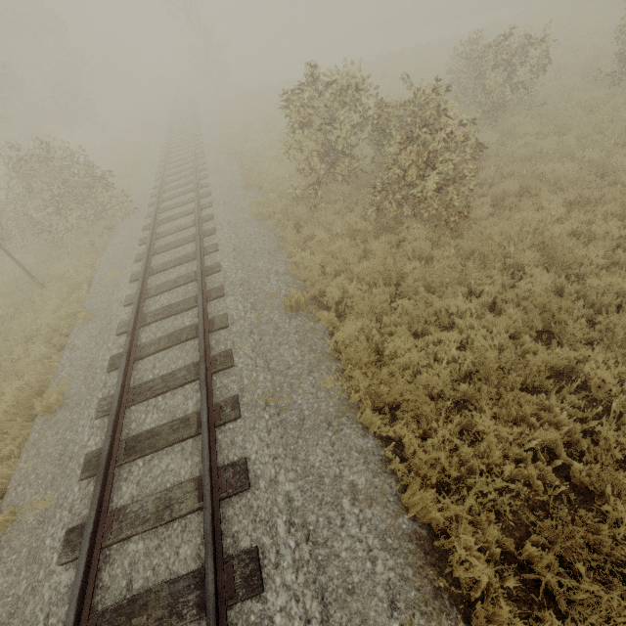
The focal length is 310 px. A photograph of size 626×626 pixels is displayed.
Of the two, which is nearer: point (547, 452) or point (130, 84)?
point (547, 452)

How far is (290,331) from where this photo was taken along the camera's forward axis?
600 cm

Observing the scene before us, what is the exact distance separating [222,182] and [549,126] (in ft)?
36.9

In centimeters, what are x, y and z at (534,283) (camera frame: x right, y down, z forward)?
(387, -52, 546)

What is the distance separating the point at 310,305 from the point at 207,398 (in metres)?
2.80

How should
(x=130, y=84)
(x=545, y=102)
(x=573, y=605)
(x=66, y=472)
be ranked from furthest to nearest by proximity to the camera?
(x=130, y=84), (x=545, y=102), (x=66, y=472), (x=573, y=605)

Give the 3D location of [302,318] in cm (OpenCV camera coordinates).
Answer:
(-20, 11, 623)

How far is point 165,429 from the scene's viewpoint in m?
4.84

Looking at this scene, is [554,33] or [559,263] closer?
[559,263]

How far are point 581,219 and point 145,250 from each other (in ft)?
35.4

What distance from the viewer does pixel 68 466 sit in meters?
4.89

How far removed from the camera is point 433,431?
13.9ft

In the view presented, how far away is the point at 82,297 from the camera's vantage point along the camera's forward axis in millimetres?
9078

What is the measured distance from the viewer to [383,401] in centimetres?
495

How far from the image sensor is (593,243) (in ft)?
20.2

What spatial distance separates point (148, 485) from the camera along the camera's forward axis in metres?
4.34

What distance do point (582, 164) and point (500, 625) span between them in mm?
9773

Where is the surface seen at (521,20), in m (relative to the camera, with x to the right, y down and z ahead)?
(14.69, -20.61, 22.02)

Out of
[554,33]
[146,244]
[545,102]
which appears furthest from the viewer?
[554,33]

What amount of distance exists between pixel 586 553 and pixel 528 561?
0.58 meters

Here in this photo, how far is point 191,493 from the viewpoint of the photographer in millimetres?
4074

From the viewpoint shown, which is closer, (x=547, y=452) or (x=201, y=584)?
(x=201, y=584)
